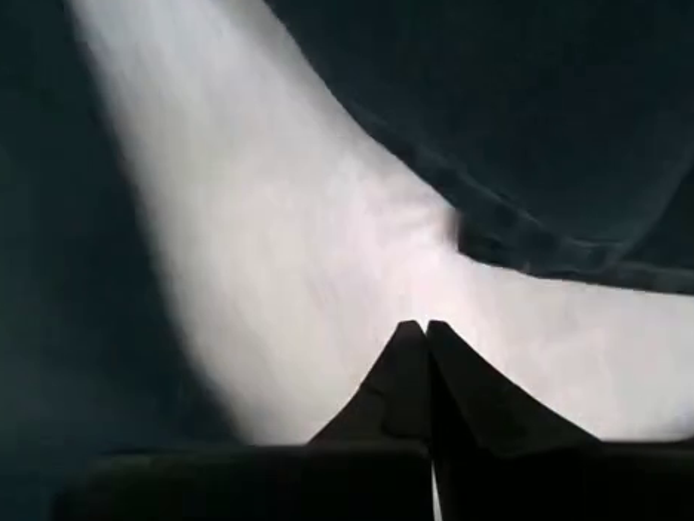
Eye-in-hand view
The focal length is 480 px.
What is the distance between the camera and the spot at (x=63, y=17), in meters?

roughly 0.179m

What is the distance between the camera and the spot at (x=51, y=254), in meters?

roughly 0.208m

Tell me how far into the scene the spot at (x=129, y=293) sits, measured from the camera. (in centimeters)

roughly 22.0cm

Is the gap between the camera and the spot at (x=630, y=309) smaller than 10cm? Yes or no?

no

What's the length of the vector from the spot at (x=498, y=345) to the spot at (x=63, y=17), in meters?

roughly 0.247m

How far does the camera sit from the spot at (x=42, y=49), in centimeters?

roughly 18.2cm

